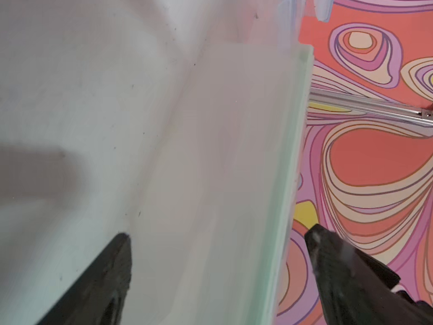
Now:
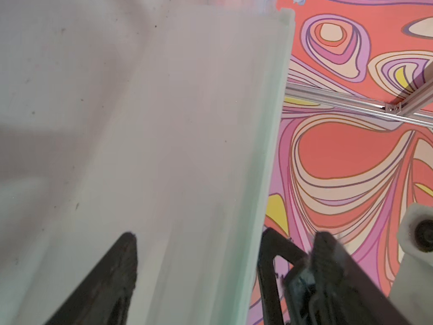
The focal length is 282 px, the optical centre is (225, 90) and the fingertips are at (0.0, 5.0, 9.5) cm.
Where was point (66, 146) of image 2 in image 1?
[133, 170]
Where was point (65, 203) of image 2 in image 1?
[131, 213]
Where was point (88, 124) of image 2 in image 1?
[148, 152]
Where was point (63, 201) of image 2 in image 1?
[130, 212]
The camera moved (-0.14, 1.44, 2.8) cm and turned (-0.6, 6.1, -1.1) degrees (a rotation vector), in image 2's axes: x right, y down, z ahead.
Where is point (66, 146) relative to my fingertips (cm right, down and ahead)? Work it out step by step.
In image 1: (133, 170)
Lens distortion: small
With the camera's turn undone = (133, 170) rotated by (0.6, -6.1, 1.1) degrees = (97, 168)
Shift in x = 97 - 66 = 31 px
Pixels from centre = 97 - 225 = -128 px
Depth = (focal length · move right - pixels from centre · move ahead) / shift = (282 · (-0.14) - (-128) · 2.8) / 31 = (-39.48 - (-358.4)) / 31 = 318.92 / 31 = 10.3 cm
Right of the camera = (x - centre x) · depth / focal length = (66 - 225) · 10.3 / 282 = -5.8 cm
Down from the camera = (y - centre y) · depth / focal length = (146 - 90) · 10.3 / 282 = 2.0 cm
Offset = (right, down, depth) - fingertips = (-5.8, 2.0, 10.3) - (0.0, 5.0, 9.5) = (-5.8, -3.0, 0.8) cm
Would closing now pinch that exact spot? no
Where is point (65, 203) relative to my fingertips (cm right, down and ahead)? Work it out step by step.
In image 1: (131, 213)
Lens distortion: small
With the camera's turn undone = (131, 213) rotated by (0.6, -6.1, 1.1) degrees = (94, 213)
Shift in x = 94 - 65 = 29 px
Pixels from centre = 94 - 225 = -131 px
Depth = (focal length · move right - pixels from centre · move ahead) / shift = (282 · (-0.14) - (-131) · 2.8) / 29 = (-39.48 - (-366.8)) / 29 = 327.32 / 29 = 11.3 cm
Right of the camera ≈ -6.4 cm
Down from the camera ≈ 4.2 cm
Offset = (right, down, depth) - fingertips = (-6.4, 4.2, 11.3) - (0.0, 5.0, 9.5) = (-6.4, -0.8, 1.8) cm
Would closing now pinch that exact spot? no
